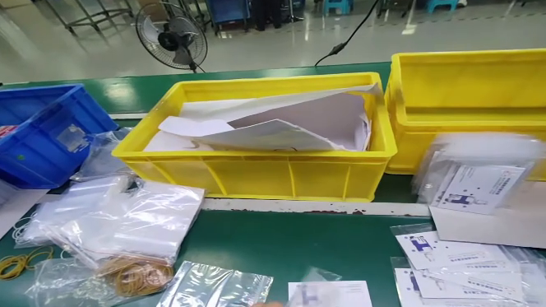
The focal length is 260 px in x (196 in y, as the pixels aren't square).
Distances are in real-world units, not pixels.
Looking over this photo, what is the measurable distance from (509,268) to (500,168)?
7.77 inches

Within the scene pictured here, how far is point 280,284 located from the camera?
1.175 feet

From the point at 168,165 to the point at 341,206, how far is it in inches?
15.02

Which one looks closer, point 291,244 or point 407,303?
point 407,303

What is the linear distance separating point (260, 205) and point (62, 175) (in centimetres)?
51.0

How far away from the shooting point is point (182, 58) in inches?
60.20

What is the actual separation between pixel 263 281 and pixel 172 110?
1.713ft

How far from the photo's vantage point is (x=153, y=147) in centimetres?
51.7

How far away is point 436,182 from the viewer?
17.40 inches

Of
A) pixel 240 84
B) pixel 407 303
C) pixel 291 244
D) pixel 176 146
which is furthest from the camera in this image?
pixel 240 84

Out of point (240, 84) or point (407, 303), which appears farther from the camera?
point (240, 84)

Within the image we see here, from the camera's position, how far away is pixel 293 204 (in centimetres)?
50.3

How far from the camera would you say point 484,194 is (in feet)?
1.357

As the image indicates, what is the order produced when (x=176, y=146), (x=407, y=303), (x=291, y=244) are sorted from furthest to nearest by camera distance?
(x=176, y=146)
(x=291, y=244)
(x=407, y=303)

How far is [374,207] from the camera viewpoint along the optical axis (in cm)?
47.4

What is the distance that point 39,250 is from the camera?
0.485m

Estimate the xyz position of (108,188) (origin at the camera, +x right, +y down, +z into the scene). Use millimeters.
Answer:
(-358, 102, 573)

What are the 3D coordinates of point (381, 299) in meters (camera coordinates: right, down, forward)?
(0.158, 0.276, 0.319)

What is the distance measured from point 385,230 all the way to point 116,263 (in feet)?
1.526

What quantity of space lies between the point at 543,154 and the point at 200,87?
2.249 ft

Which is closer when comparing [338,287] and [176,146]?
[338,287]

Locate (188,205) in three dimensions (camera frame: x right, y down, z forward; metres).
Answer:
(-0.168, 0.135, 0.505)

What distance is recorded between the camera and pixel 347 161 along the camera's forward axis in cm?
41.0
